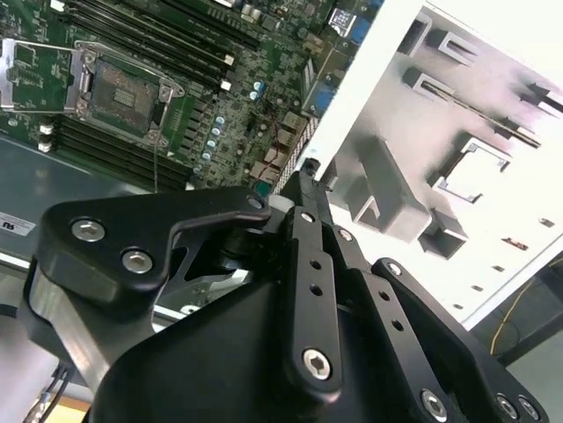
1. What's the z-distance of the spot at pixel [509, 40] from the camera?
12.1 inches
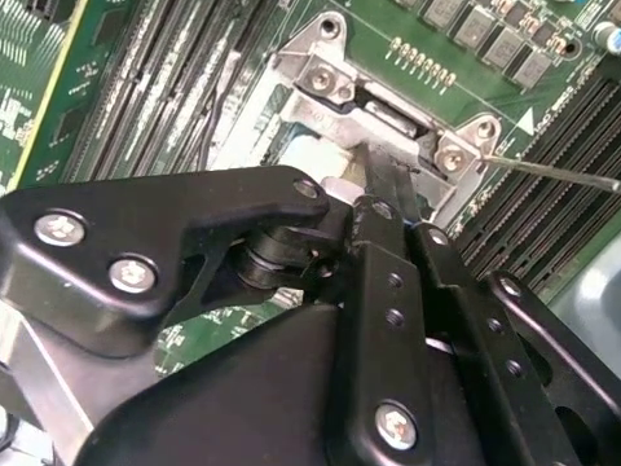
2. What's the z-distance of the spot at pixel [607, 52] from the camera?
5.5 inches
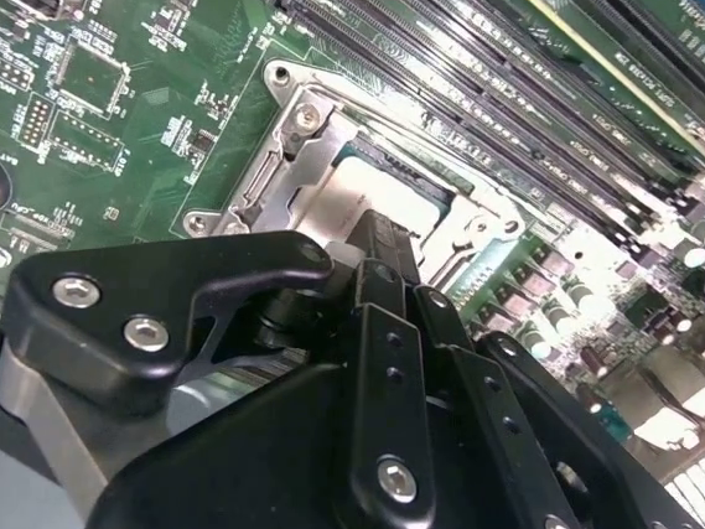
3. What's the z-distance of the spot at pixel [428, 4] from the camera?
5.4 inches
